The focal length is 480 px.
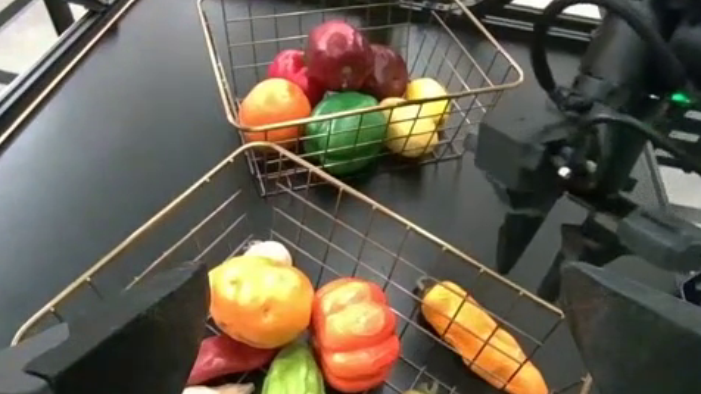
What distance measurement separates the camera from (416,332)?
16.49 inches

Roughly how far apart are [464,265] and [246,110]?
26.6 cm

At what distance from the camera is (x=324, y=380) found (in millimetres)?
366

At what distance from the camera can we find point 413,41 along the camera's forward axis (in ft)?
2.290

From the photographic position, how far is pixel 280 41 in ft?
2.193

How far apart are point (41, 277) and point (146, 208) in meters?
0.109

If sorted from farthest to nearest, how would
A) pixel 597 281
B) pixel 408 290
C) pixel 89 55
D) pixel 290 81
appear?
pixel 89 55, pixel 290 81, pixel 408 290, pixel 597 281

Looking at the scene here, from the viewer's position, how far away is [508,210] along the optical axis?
13.99 inches

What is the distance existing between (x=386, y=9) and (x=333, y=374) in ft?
1.916

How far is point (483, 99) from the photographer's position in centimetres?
62.8

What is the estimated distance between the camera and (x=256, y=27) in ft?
2.255

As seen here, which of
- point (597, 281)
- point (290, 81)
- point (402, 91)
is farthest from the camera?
point (402, 91)

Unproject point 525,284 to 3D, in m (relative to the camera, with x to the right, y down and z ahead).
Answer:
(0.168, 0.085, 0.458)

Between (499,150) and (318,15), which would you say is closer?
(499,150)

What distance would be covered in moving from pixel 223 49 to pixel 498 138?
478 mm

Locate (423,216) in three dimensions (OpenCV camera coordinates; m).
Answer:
(0.076, 0.021, 0.499)

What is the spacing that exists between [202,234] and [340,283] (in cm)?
17.0

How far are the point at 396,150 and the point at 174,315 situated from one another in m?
0.444

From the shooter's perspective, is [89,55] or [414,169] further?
[89,55]

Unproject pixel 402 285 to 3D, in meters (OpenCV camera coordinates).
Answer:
(0.049, 0.084, 0.448)

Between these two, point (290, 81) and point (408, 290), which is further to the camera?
point (290, 81)

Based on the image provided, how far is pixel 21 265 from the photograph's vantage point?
423 mm

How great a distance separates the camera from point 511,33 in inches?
28.78
